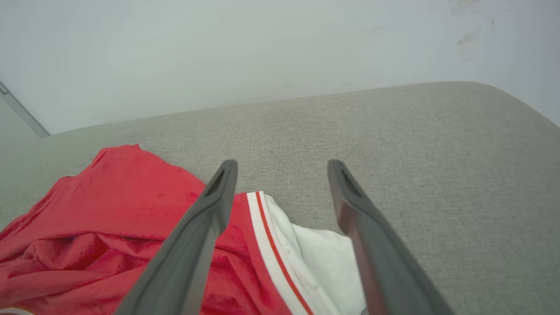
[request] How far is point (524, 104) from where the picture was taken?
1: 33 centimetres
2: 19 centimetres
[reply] 1: 33 centimetres
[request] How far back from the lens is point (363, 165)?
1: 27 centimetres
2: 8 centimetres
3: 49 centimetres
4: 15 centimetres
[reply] 1: 27 centimetres
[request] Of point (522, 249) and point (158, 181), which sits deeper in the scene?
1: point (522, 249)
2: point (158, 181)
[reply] 2: point (158, 181)
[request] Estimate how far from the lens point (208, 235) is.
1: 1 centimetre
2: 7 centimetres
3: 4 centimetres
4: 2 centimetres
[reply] 2: 7 centimetres
